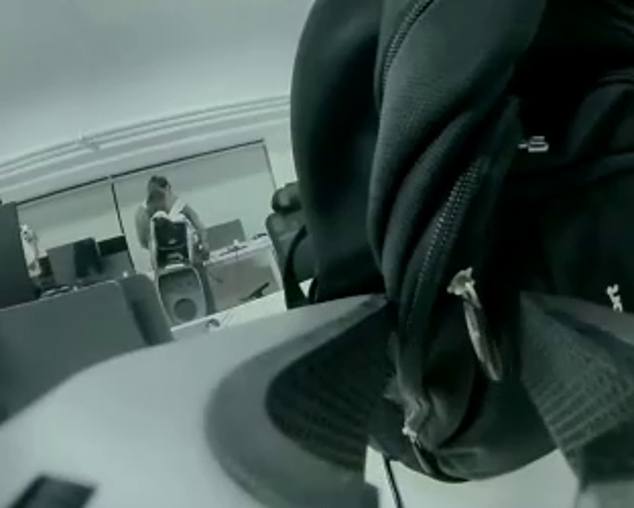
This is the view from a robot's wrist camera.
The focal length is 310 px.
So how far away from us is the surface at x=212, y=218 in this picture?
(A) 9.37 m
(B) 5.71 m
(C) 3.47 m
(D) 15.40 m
C
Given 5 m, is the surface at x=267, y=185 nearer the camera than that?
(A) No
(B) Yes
B
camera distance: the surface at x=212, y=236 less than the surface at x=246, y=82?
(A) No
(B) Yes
A
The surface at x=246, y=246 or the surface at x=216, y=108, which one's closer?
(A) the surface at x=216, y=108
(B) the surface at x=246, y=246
A
